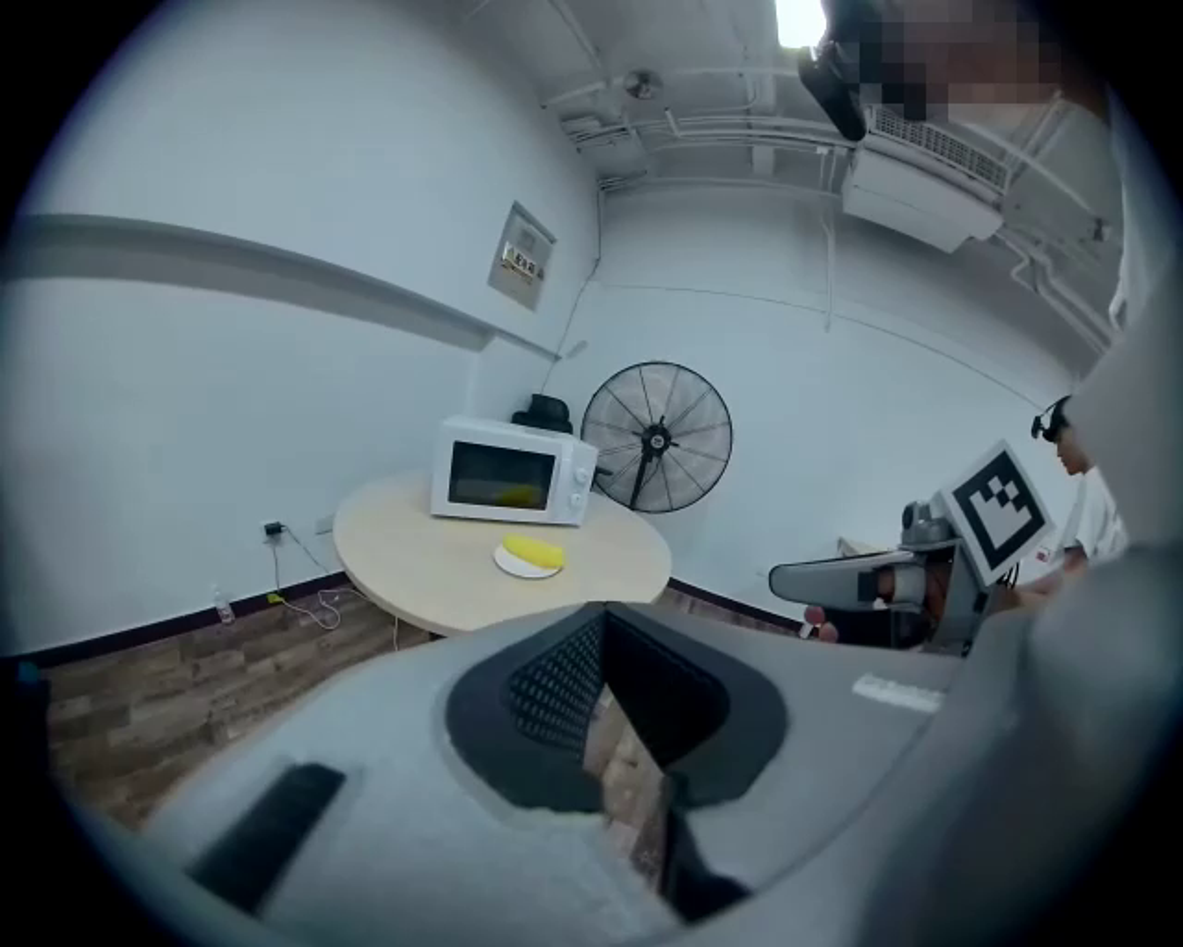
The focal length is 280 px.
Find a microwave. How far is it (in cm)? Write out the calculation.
Position in the image: (494, 468)
Opposite edges: (435, 463), (590, 483)
Span in pixels = √((590 − 435)² + (483 − 463)²) = 156 px
True span ≈ 42.0 cm
Distance from the camera = focal length × true span ÷ span in pixels = 280 × 42.0 ÷ 156 = 75.4 cm
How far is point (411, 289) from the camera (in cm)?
95.8
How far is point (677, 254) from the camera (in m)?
1.690
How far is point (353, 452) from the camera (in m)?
1.075
